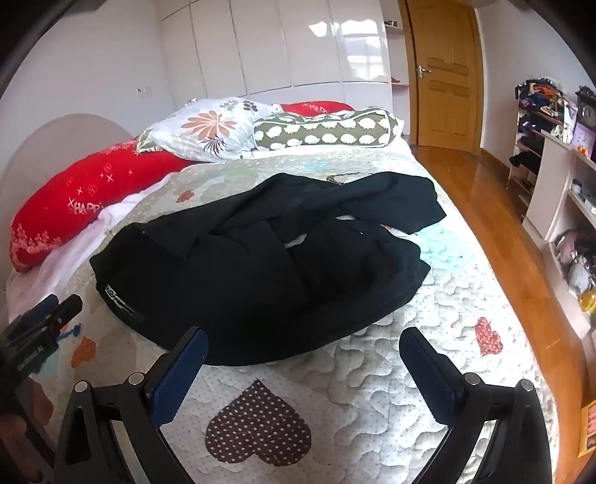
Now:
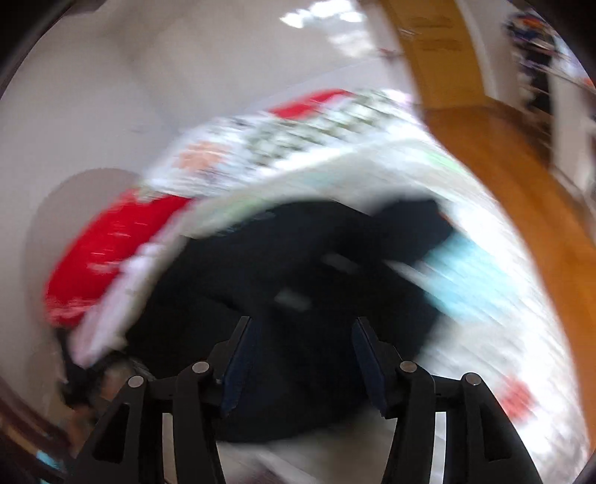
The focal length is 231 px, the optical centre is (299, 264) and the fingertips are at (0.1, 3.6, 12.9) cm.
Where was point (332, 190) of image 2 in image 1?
[331, 173]
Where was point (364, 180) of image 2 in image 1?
[360, 171]
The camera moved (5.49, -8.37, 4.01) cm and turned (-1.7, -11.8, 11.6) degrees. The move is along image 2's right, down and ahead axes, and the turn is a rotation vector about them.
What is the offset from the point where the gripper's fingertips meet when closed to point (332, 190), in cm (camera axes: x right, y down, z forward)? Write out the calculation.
In image 1: (331, 173)
Lens distortion: too large to triangulate
Depth by eye ≈ 34.1 cm
Right of the camera ≈ 5.1 cm
Down from the camera ≈ -11.5 cm
From the fingertips = (right, down, depth) - fingertips = (5.1, -11.5, 34.1) - (0.1, 3.6, 12.9) = (5.0, -15.1, 21.2) cm
Would closing now pinch that exact spot? no
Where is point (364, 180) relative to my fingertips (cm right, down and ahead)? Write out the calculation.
In image 1: (360, 171)
Lens distortion: too large to triangulate
Depth by eye ≈ 32.0 cm
Right of the camera ≈ 9.7 cm
Down from the camera ≈ -12.6 cm
From the fingertips = (right, down, depth) - fingertips = (9.7, -12.6, 32.0) - (0.1, 3.6, 12.9) = (9.6, -16.2, 19.1) cm
Would closing now pinch that exact spot? no
